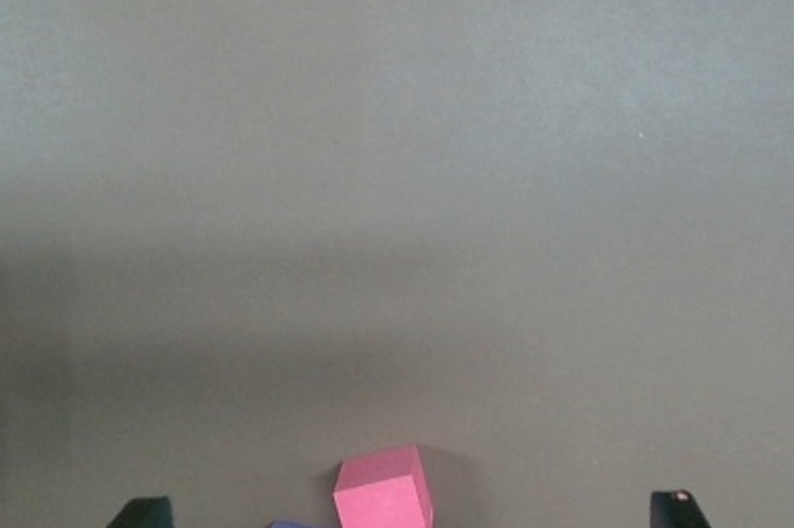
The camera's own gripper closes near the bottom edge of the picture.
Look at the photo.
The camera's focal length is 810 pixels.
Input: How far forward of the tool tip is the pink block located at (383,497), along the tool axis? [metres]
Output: 0.398
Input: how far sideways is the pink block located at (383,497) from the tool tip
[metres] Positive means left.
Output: +0.047
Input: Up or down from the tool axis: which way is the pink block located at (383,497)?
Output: down
